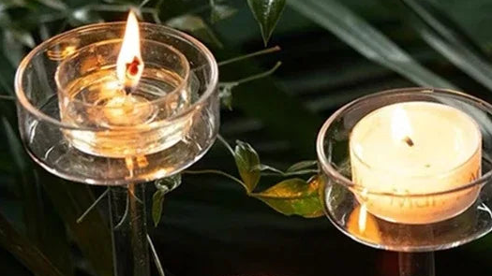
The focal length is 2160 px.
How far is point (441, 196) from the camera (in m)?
0.613
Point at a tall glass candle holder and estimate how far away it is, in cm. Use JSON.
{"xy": [127, 155], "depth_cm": 61.8}
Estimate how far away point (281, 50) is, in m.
0.807
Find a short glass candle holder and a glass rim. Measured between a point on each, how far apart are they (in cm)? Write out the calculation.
Short glass candle holder: at (418, 215), depth: about 62.1 cm
Glass rim: at (104, 27), depth: about 65.5 cm
Gap across the image: about 11.1 cm
Depth gap = 65.5 - 62.1 = 3.4 cm
Total distance = sqrt(gap across the image^2 + depth gap^2) = sqrt(11.1^2 + 3.4^2) = 11.6 cm
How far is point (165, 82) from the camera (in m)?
0.650
